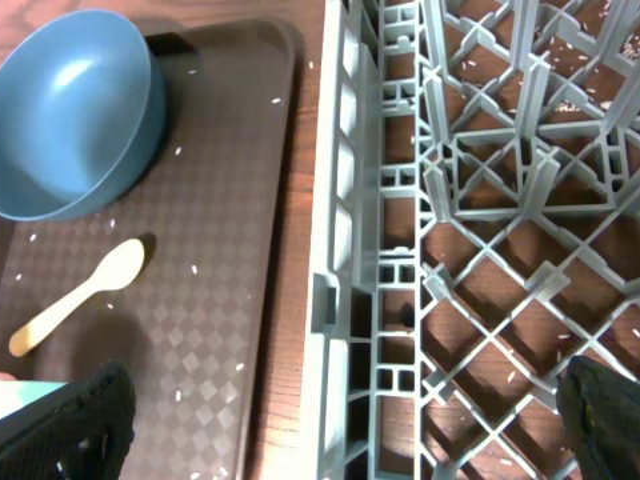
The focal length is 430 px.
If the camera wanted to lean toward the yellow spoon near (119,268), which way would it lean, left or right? left
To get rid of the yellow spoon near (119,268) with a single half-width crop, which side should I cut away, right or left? left
